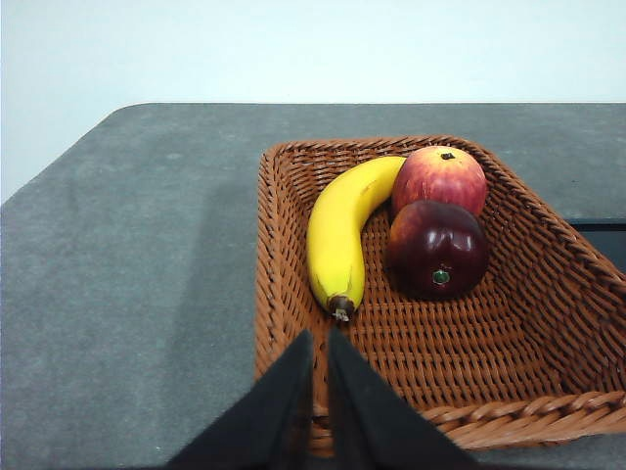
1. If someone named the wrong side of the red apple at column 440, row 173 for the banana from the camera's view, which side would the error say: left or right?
right
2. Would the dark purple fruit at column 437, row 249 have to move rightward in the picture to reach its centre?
no
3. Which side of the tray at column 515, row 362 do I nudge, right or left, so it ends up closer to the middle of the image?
right
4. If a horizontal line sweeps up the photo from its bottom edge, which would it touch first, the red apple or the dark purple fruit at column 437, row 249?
the dark purple fruit
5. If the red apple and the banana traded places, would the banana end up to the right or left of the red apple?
right
